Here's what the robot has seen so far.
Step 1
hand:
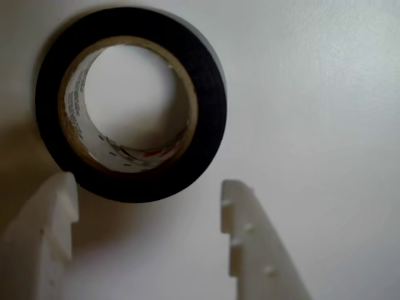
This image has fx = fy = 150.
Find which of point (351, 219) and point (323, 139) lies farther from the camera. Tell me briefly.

Point (351, 219) is deeper.

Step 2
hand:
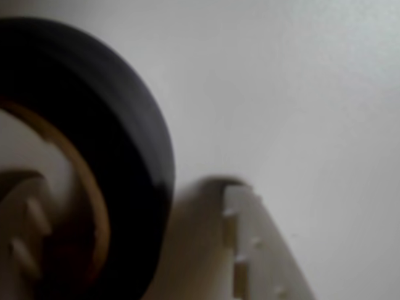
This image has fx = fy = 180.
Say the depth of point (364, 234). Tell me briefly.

Approximately 121 millimetres.

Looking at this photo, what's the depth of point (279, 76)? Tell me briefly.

Somewhere near 99 millimetres.

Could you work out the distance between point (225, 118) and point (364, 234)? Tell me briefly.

About 122 millimetres.

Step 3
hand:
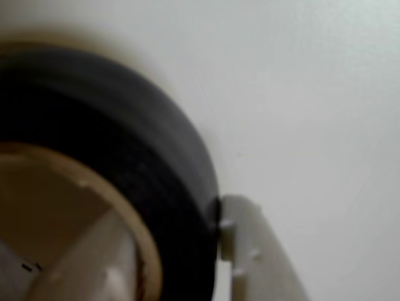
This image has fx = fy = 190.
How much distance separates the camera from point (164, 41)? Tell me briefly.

Its depth is about 94 millimetres.

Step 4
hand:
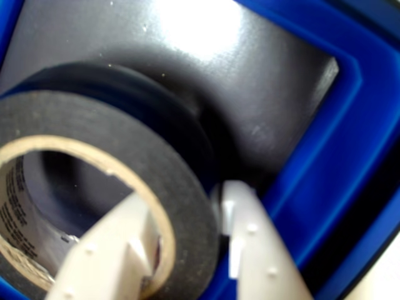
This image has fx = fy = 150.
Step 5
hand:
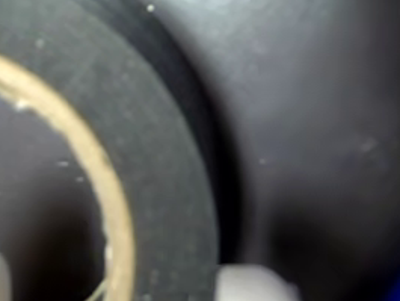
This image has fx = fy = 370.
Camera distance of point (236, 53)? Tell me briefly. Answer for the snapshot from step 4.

Roughly 110 millimetres from the viewpoint.

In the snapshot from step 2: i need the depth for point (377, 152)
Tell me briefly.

Its depth is about 109 millimetres.

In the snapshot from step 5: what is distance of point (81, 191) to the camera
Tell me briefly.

118 millimetres from the camera.

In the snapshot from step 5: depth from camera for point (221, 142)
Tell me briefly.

Approximately 121 millimetres.

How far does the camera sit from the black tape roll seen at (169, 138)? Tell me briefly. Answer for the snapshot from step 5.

It's about 92 millimetres away.

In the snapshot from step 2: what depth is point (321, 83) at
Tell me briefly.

I'd say 100 millimetres.

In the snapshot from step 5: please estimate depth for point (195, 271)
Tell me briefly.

94 millimetres.

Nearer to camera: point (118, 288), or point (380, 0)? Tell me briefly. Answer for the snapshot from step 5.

That would be point (118, 288).

